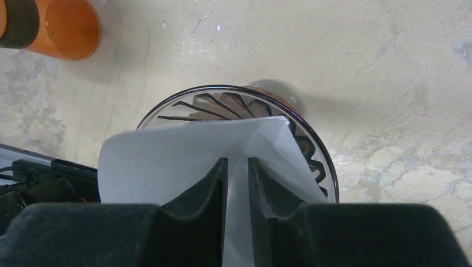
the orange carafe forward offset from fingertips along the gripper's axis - 17.9 centimetres
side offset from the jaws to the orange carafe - 21.0 centimetres to the left
